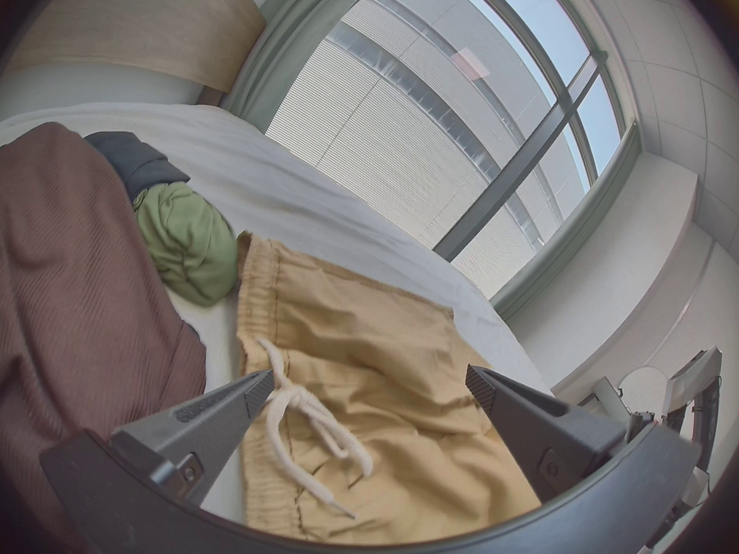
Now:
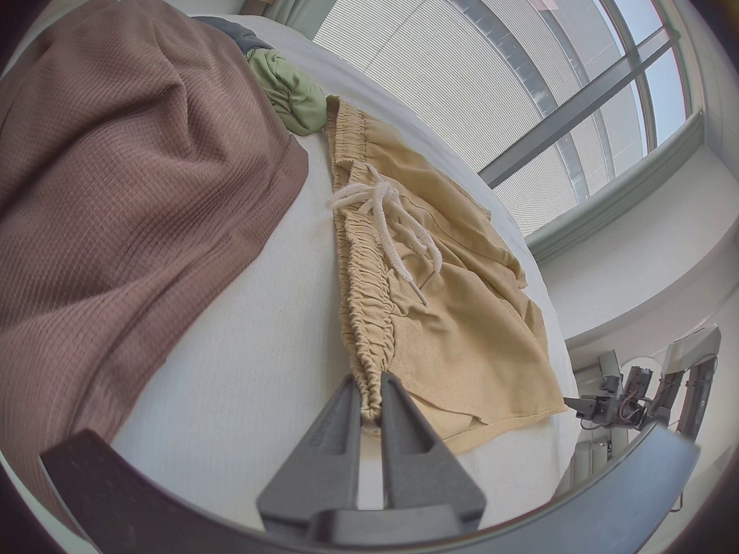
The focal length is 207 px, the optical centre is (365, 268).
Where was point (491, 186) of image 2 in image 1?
[450, 259]
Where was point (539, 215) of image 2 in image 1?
[501, 273]
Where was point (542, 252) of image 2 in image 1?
[511, 307]
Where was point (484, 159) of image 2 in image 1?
[441, 231]
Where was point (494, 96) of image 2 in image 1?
[441, 171]
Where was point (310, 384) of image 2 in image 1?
out of view
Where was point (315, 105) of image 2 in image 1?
[216, 267]
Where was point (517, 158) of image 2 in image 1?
[471, 226]
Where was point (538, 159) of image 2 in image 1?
[491, 222]
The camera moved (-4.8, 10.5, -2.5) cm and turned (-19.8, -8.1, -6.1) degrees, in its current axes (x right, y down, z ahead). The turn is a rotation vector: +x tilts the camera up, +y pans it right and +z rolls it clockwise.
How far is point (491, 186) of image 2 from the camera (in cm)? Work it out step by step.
Match in image 1: (450, 259)
Lens distortion: too large to triangulate
Depth ≈ 123.2 cm
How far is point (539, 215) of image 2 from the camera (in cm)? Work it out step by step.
Match in image 1: (501, 273)
Lens distortion: too large to triangulate
Depth ≈ 137.6 cm
